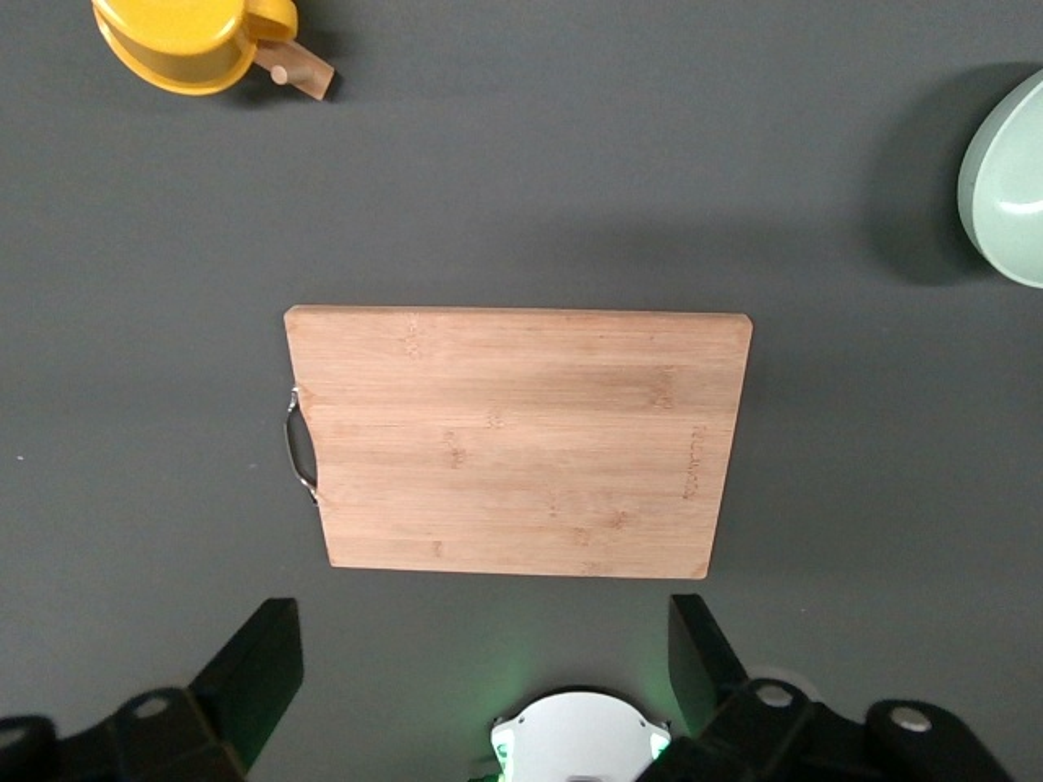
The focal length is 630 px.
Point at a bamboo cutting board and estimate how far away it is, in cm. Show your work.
Position in the image: (491, 440)
Endpoints: (312, 436), (729, 447)
Apparent size = sqrt((729 - 312)^2 + (447 - 436)^2) = 417 px
True size ≈ 32.3 cm
Depth = focal length * true size / apparent size = 630 * 32.3 / 417 = 48.8 cm
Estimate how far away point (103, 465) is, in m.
0.530
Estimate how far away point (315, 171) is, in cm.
41.5
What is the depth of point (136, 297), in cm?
46.0
